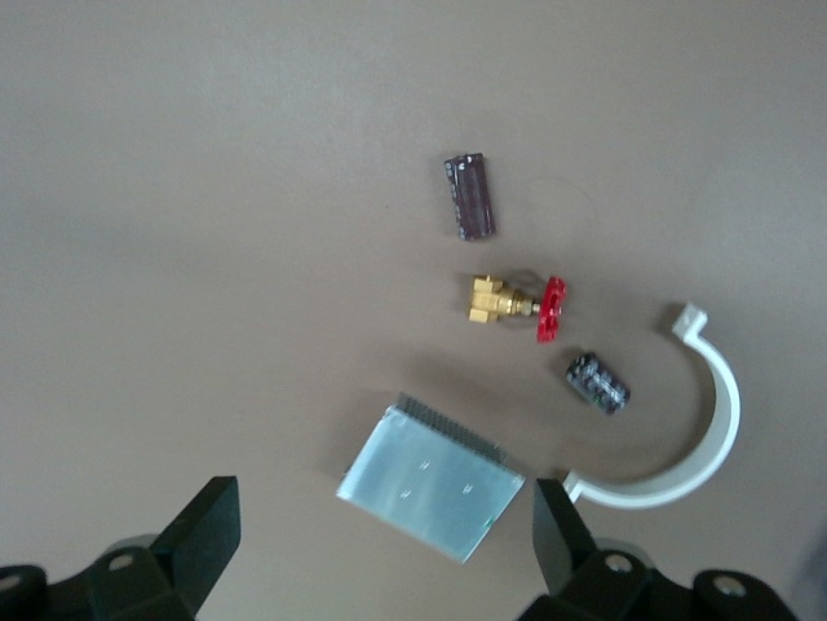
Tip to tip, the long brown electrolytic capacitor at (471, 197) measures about 0.063 m.
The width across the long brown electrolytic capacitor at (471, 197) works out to 0.027 m.
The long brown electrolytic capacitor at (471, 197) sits 0.377 m from the camera.
